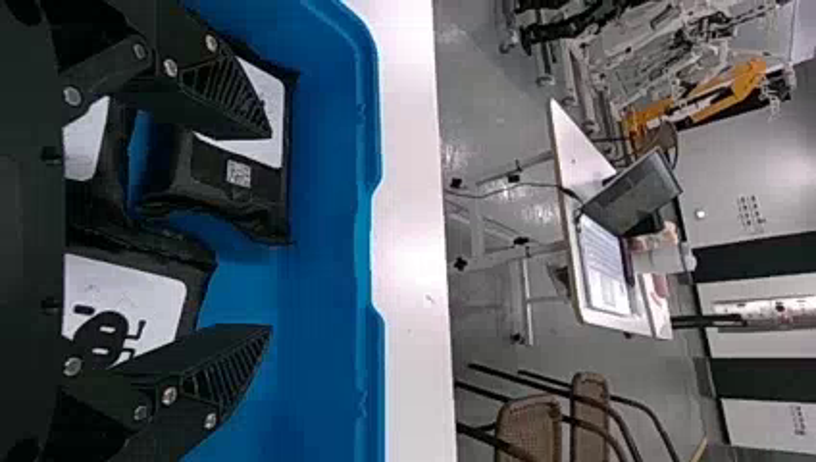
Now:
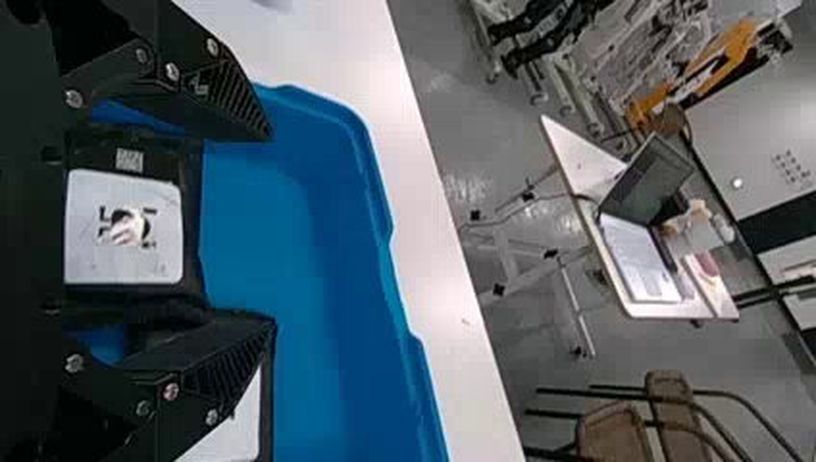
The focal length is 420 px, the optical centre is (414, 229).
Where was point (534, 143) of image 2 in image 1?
[528, 125]
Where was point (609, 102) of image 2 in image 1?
[609, 105]
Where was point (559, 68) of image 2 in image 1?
[573, 56]
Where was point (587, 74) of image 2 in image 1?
[598, 70]
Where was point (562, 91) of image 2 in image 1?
[570, 80]
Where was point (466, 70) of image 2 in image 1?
[483, 31]
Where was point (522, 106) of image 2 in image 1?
[527, 85]
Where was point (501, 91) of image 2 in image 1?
[511, 63]
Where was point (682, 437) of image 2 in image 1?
[590, 436]
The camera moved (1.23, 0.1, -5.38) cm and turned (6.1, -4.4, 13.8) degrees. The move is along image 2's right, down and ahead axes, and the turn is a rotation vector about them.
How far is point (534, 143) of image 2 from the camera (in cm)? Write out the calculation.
Match in image 1: (528, 125)
Lens distortion: small
Corrected for the turn = (528, 125) rotated by (-6.1, 4.4, -13.8) degrees = (537, 142)
Shift in x = 537 - 534 = 3 px, too small to triangulate
Depth by eye ~ 308.1 cm
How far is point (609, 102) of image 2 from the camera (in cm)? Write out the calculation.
Match in image 1: (609, 105)
Lens distortion: small
Corrected for the turn = (609, 105) rotated by (-6.1, 4.4, -13.8) degrees = (612, 102)
Shift in x = 612 - 609 = 3 px, too small to triangulate
Depth by eye ~ 510.7 cm
